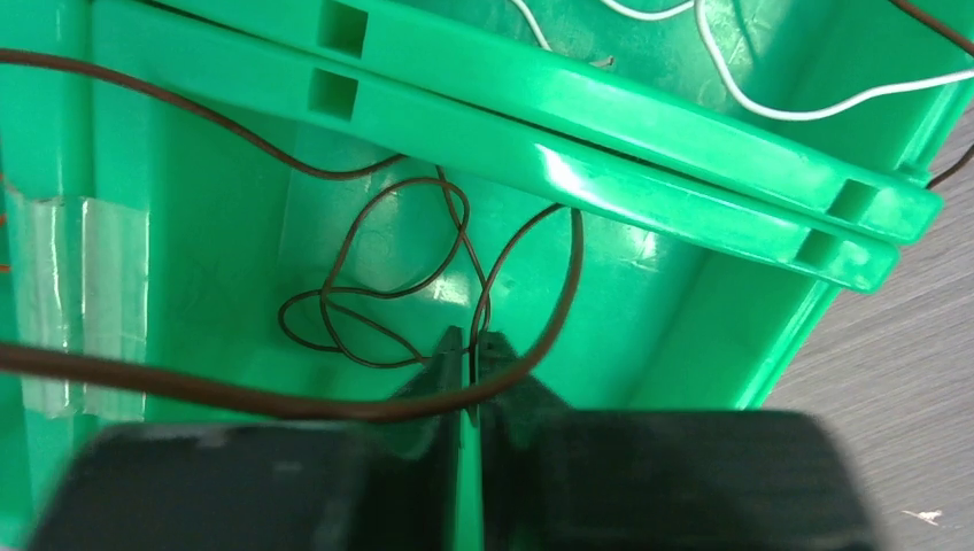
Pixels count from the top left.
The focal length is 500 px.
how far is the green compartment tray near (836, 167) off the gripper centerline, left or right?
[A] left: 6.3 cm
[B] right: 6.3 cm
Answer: [B] right: 6.3 cm
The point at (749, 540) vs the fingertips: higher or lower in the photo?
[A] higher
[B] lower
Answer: [B] lower
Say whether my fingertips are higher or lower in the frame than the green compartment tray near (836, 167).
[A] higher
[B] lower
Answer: [B] lower
